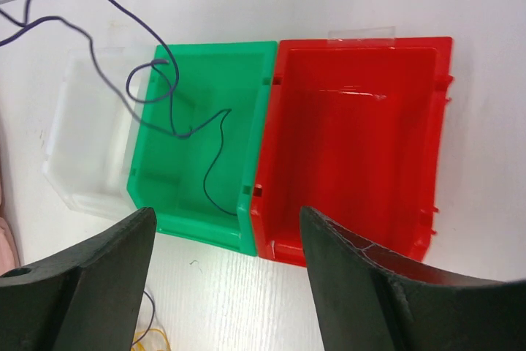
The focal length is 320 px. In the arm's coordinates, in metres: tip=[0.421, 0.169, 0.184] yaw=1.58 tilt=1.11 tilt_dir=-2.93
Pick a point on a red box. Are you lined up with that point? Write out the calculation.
Red box: pixel (349, 151)
Going straight down, the gripper lands at: (294, 224)
Offset right in the picture: about 0.054 m
Offset up in the picture: about 0.066 m
Picture right, in the arm's axes = (cos(yaw), sin(yaw)) = (cos(1.58), sin(1.58)) = (-0.009, 1.000)
Picture up, in the arm's axes = (-sin(yaw), cos(yaw)) = (-1.000, -0.009)
Move = offset right * picture right + offset up * picture up = 0.054 * (-0.009, 1.000) + 0.066 * (-1.000, -0.009) = (-0.066, 0.053) m
Goal = tip + move = (0.421, 0.169) + (-0.066, 0.053) = (0.355, 0.222) m
Distance to move = sqrt((-0.066)^2 + 0.053^2) = 0.085 m
Lined up (within 0.02 m)? 0.085 >= 0.02, so no
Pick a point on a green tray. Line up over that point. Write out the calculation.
Green tray: pixel (226, 69)
Going straight down, the gripper lands at: (294, 224)
Offset right in the picture: about -0.048 m
Offset up in the picture: about 0.142 m
Picture right, in the arm's axes = (cos(yaw), sin(yaw)) = (cos(1.58), sin(1.58)) = (-0.009, 1.000)
Picture up, in the arm's axes = (-sin(yaw), cos(yaw)) = (-1.000, -0.009)
Move = offset right * picture right + offset up * picture up = -0.048 * (-0.009, 1.000) + 0.142 * (-1.000, -0.009) = (-0.142, -0.049) m
Goal = tip + move = (0.421, 0.169) + (-0.142, -0.049) = (0.279, 0.120) m
Distance to move = sqrt((-0.142)^2 + (-0.049)^2) = 0.150 m
Lined up to begin with (within 0.02 m)? 0.150 >= 0.02, so no
